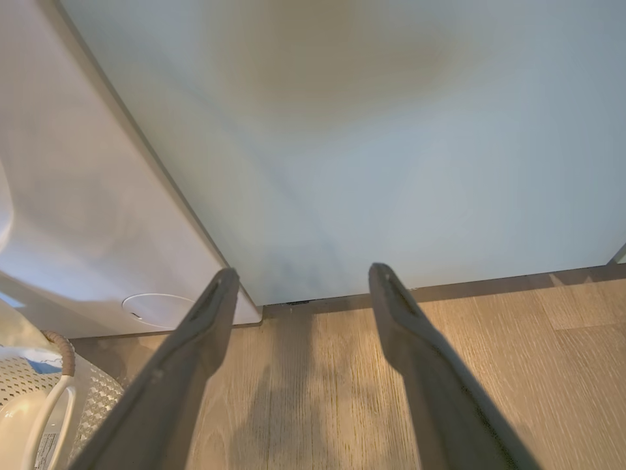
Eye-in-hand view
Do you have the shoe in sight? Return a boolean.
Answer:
false
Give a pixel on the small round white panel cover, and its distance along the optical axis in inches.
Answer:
(157, 310), 16 inches
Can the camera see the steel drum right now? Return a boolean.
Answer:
false
